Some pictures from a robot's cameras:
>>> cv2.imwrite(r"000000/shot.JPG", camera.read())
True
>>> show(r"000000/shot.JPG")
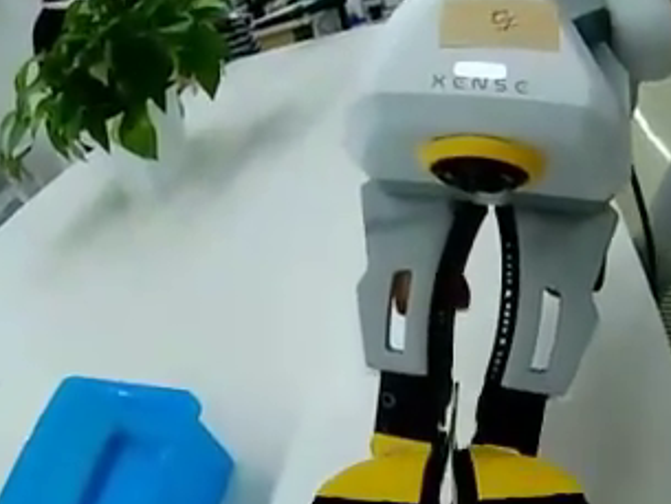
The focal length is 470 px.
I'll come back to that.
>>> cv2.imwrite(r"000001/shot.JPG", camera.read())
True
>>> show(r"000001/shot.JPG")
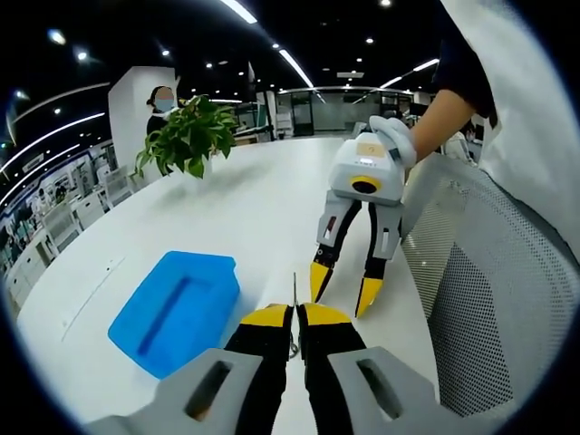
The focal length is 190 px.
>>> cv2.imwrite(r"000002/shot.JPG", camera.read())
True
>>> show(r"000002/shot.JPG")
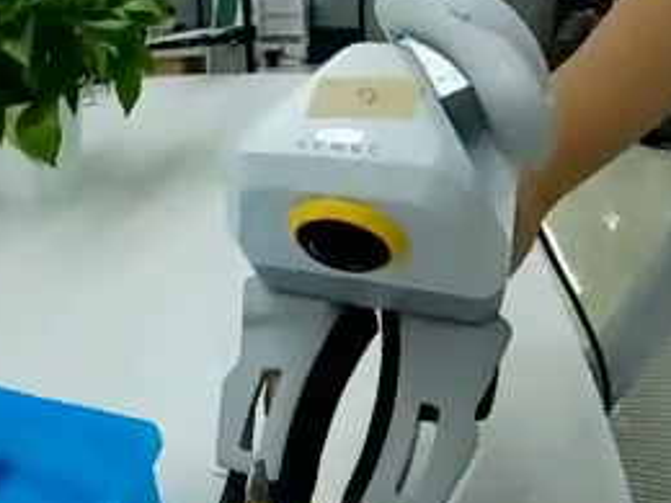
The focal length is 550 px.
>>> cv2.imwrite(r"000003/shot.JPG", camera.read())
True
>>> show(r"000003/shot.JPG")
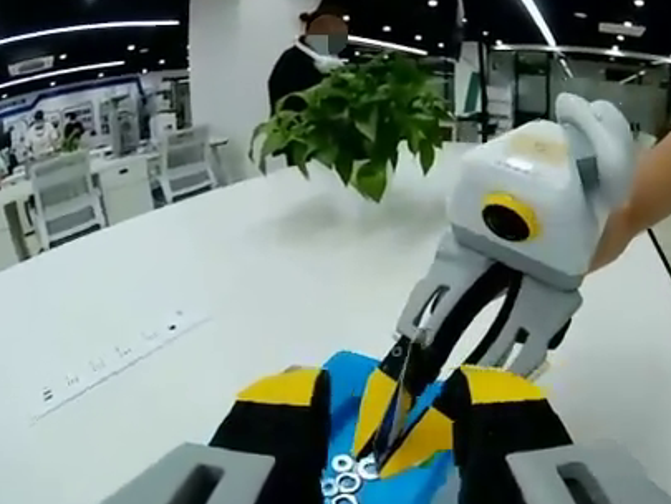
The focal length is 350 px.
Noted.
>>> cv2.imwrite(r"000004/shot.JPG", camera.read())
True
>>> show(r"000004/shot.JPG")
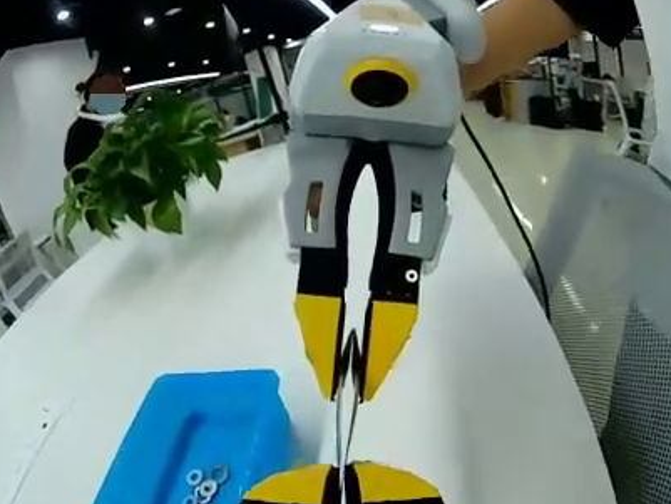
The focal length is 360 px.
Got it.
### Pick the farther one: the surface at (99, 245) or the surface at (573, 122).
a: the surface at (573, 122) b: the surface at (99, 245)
a

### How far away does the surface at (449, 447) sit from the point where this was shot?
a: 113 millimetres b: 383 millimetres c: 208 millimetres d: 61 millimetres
c

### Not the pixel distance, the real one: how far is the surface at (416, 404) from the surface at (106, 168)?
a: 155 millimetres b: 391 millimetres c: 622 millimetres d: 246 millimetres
c

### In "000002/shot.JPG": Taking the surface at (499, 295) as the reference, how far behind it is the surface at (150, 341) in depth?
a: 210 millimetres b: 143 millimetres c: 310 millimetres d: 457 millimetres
a

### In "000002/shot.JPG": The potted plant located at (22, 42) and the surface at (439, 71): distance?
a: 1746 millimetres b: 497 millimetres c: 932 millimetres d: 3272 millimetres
b

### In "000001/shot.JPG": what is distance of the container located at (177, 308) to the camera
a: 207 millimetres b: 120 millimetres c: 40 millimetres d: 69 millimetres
a

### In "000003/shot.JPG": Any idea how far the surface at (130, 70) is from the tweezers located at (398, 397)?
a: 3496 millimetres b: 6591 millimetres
b

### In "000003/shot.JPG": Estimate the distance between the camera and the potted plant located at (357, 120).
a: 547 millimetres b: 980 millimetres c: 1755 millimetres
a

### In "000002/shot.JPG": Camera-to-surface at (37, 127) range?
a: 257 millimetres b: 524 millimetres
b

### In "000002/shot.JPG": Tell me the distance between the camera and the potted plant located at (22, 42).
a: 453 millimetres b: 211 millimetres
a

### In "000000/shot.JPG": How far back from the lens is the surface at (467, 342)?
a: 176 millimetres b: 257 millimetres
b

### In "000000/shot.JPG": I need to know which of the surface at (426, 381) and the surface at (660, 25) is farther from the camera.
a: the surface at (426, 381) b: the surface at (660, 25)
a

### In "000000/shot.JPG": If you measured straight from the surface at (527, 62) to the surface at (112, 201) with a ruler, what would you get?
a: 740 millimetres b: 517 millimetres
a

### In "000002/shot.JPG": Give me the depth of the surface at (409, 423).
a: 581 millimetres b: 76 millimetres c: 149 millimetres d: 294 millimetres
c

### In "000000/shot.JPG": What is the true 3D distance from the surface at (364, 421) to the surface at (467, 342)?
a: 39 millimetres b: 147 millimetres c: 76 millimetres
c

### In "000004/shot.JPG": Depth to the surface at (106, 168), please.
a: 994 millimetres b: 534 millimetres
b

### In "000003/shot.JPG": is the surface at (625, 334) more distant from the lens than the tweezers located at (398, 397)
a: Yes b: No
a

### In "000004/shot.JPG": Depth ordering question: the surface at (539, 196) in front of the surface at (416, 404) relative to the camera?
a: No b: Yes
a

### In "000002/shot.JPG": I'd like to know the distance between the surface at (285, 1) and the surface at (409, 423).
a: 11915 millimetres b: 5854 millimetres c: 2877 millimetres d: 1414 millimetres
b

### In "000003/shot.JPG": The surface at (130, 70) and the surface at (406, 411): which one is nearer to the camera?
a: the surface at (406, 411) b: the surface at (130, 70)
a

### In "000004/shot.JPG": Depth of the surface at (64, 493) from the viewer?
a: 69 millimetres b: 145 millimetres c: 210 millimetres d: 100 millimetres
c

